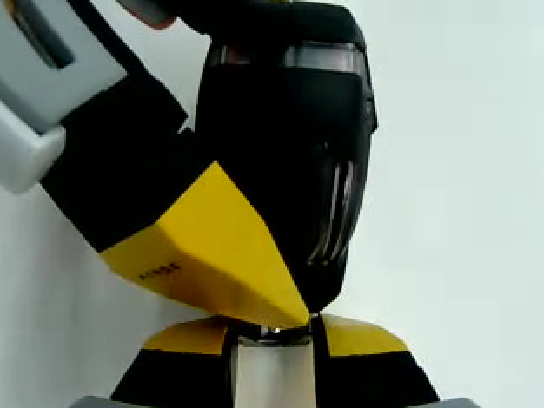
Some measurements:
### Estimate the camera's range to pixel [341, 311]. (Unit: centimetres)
Around 13.1 cm.

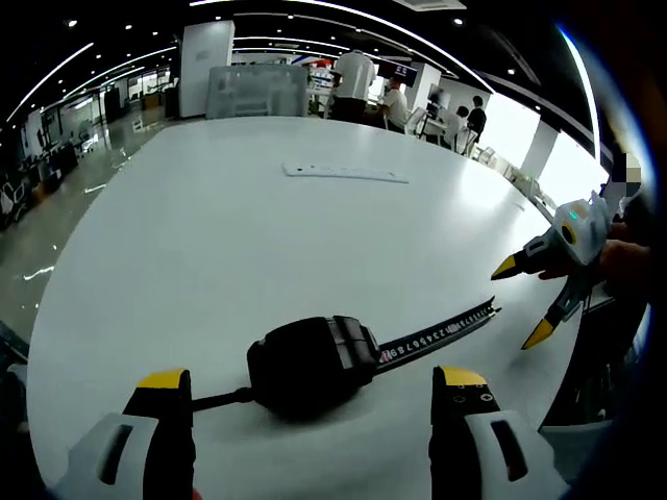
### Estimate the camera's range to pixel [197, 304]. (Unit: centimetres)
Around 18.9 cm.

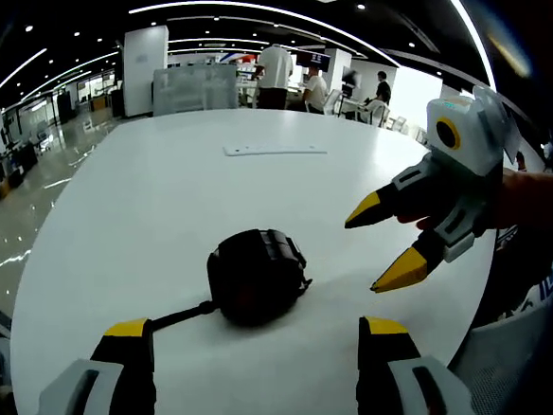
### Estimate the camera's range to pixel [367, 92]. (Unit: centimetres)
Around 442.3 cm.

